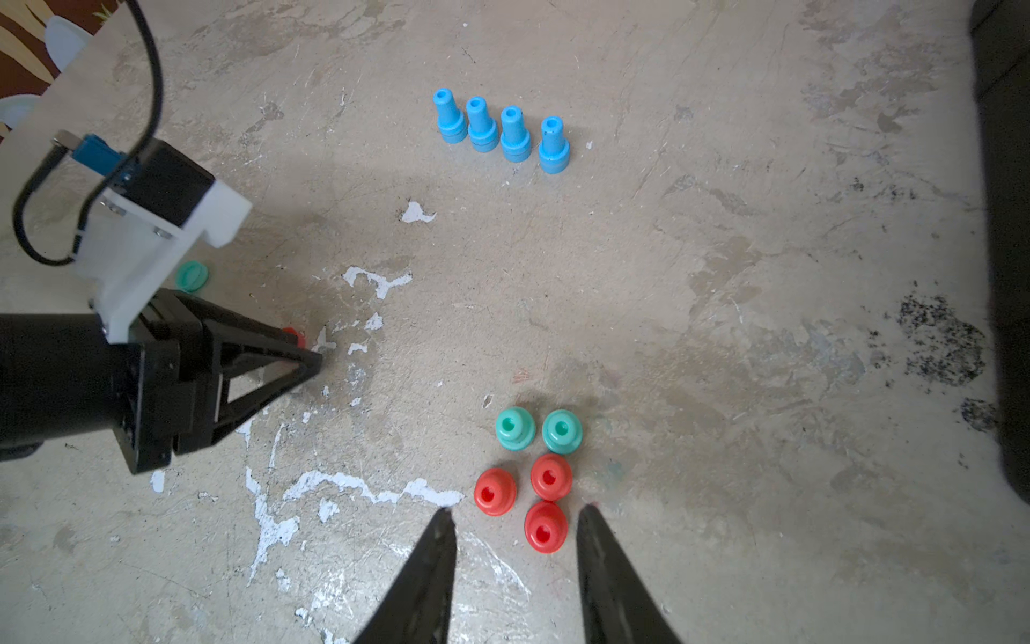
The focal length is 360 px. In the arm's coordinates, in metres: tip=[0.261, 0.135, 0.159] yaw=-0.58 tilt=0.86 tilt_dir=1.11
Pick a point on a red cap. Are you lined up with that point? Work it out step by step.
Red cap: pixel (545, 517)
Spot straight below the gripper: (543, 502)
Gap right in the image ≈ 0.002 m
Gap up in the image ≈ -0.006 m
Image right, in the arm's axes = (cos(yaw), sin(yaw)) = (cos(-0.58), sin(-0.58)) = (0.836, -0.548)
Image up, in the arm's axes = (-sin(yaw), cos(yaw)) = (0.548, 0.836)
Move = gap right × image right + gap up × image up = 0.002 × (0.836, -0.548) + (-0.006) × (0.548, 0.836) = (-0.002, -0.006) m
New position = tip + move = (0.261, 0.135) + (-0.002, -0.006) = (0.259, 0.129) m
Length of the move = √((-0.002)² + (-0.006)²) = 0.006 m
Lined up (within 0.02 m)? 0.006 < 0.02, so yes
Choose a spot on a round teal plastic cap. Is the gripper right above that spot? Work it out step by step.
Round teal plastic cap: pixel (563, 427)
Spot straight below the gripper: (543, 502)
Gap right in the image ≈ 0.013 m
Gap up in the image ≈ 0.038 m
Image right, in the arm's axes = (cos(yaw), sin(yaw)) = (cos(-0.58), sin(-0.58)) = (0.836, -0.548)
Image up, in the arm's axes = (-sin(yaw), cos(yaw)) = (0.548, 0.836)
Move = gap right × image right + gap up × image up = 0.013 × (0.836, -0.548) + 0.038 × (0.548, 0.836) = (0.032, 0.025) m
New position = tip + move = (0.261, 0.135) + (0.032, 0.025) = (0.293, 0.160) m
Length of the move = √(0.032² + 0.025²) = 0.041 m
Lined up (within 0.02 m)? 0.041 ≥ 0.02, so no
